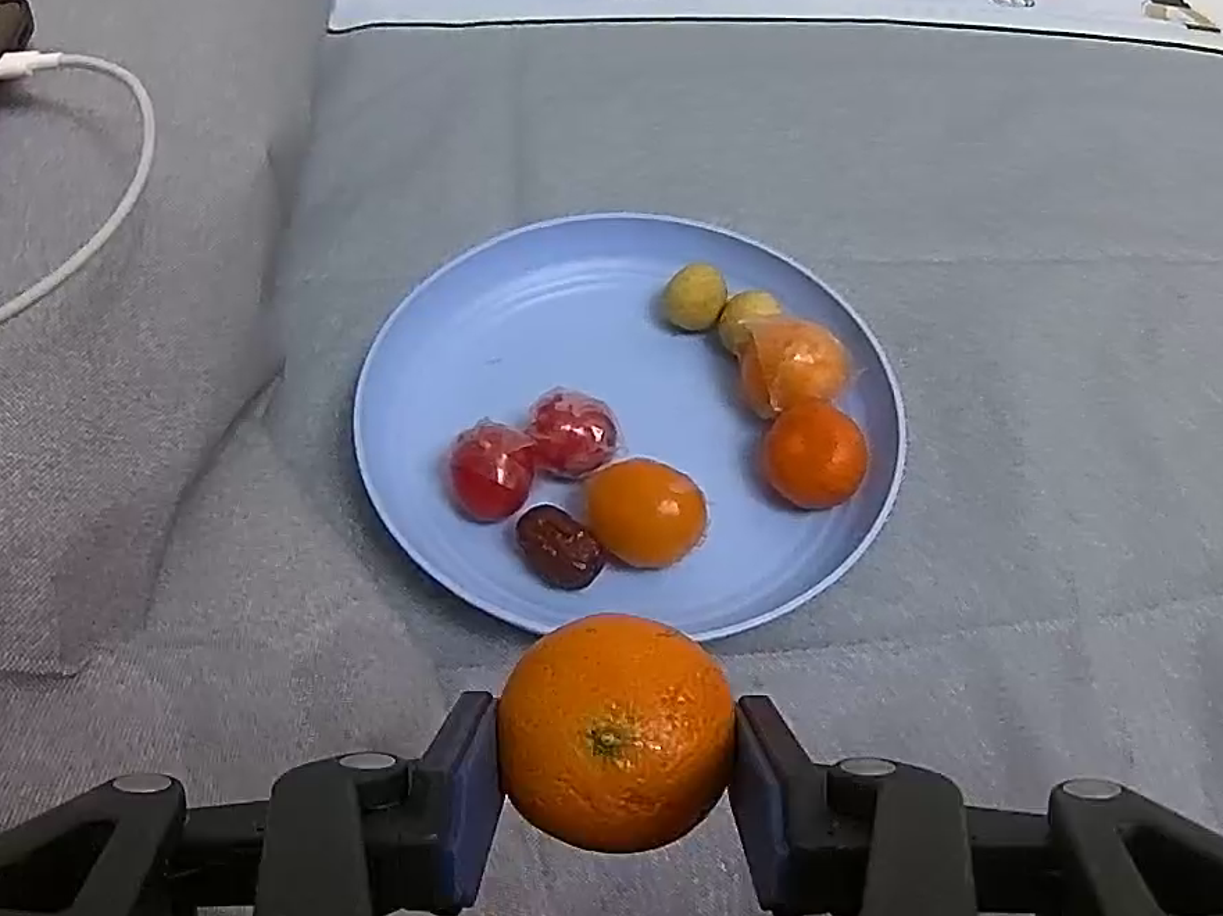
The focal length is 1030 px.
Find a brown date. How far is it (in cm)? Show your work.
Position in the image: (564, 551)
Endpoints: (523, 513), (592, 582)
Apparent size = sqrt((592 - 523)^2 + (582 - 513)^2) = 98 px
Actual size ≈ 3.3 cm
Depth = focal length * actual size / apparent size = 1030 * 3.3 / 98 = 34.7 cm
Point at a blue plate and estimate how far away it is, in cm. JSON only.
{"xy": [540, 307], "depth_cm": 42.1}
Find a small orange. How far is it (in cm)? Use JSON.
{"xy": [618, 727], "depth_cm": 13.4}
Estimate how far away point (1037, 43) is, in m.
0.576
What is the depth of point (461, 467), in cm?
35.4
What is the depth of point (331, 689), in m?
0.296
